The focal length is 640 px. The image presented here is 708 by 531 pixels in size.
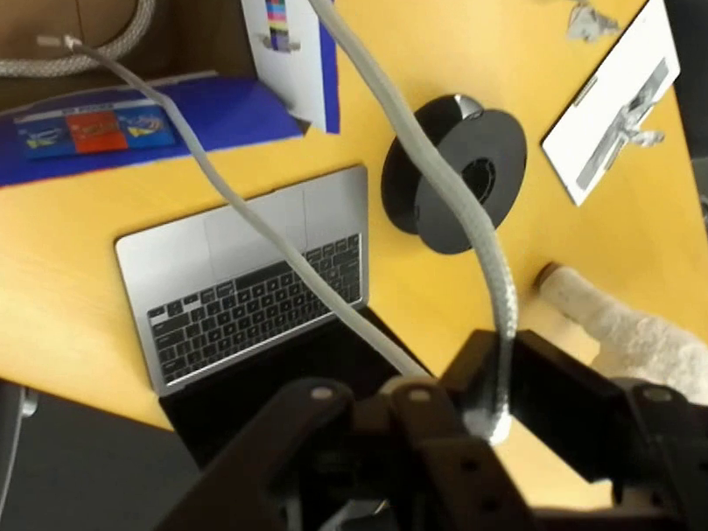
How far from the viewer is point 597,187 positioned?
1129 mm

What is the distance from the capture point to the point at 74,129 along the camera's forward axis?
0.377 meters

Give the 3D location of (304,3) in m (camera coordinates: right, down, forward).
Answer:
(-0.030, -0.161, 0.400)

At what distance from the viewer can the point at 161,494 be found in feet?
7.023

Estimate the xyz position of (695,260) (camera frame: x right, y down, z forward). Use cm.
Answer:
(84.9, -1.3, 155.6)

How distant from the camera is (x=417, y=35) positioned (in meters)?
0.737

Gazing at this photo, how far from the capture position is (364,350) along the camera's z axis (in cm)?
82.2

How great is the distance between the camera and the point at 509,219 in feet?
3.326

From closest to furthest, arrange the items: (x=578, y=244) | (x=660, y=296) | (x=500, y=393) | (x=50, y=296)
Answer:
(x=500, y=393)
(x=50, y=296)
(x=578, y=244)
(x=660, y=296)

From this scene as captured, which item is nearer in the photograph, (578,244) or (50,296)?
(50,296)

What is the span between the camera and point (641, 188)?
1.225 metres

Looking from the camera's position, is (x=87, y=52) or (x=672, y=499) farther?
(x=87, y=52)

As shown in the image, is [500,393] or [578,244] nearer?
[500,393]

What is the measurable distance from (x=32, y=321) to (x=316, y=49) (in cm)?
39.6

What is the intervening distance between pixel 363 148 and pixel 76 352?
1.257ft

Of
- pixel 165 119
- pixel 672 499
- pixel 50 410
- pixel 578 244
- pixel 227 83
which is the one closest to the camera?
pixel 672 499

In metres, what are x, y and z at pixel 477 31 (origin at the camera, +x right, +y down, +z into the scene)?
(0.152, -0.288, 0.788)

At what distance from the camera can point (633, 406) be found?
117 mm

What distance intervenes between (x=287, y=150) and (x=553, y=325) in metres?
0.770

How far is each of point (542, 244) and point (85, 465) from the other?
4.935 ft

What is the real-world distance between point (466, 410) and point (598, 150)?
3.400ft

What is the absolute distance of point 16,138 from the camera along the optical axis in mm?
364

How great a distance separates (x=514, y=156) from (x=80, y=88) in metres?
0.519
